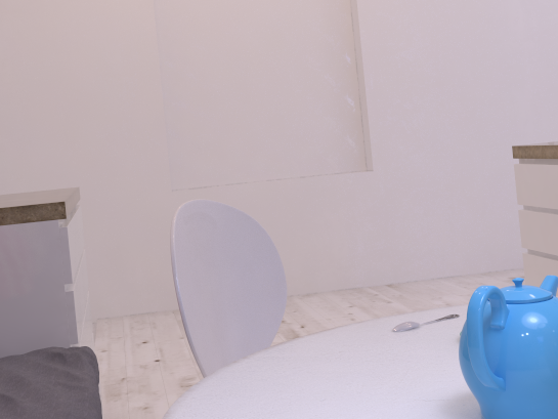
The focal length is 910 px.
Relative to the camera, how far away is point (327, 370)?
1266 millimetres

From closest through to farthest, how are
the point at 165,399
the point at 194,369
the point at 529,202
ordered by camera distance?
the point at 529,202 → the point at 165,399 → the point at 194,369

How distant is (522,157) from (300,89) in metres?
2.53

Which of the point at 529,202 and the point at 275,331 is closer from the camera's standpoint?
the point at 275,331

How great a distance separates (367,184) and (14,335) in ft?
11.5

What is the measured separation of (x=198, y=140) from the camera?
18.0 feet

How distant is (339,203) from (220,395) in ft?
14.4

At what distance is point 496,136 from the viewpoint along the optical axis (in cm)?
570

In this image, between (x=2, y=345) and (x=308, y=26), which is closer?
(x=2, y=345)

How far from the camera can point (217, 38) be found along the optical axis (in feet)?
18.0

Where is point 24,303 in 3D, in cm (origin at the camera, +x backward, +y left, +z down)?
(-231, 65, 24)

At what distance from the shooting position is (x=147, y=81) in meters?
5.29

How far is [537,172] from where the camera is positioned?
3.14m

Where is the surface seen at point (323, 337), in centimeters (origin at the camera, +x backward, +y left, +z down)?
(-147, -7, 20)

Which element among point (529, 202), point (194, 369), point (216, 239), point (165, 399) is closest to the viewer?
point (216, 239)

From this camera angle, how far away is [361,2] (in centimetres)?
549

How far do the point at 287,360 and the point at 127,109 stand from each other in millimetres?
4113

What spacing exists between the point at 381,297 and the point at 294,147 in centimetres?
107

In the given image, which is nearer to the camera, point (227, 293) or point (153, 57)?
point (227, 293)

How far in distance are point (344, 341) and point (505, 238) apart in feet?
14.8

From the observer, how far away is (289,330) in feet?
15.0

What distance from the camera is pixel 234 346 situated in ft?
6.20

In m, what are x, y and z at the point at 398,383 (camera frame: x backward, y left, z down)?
(-1.17, -0.15, 0.22)
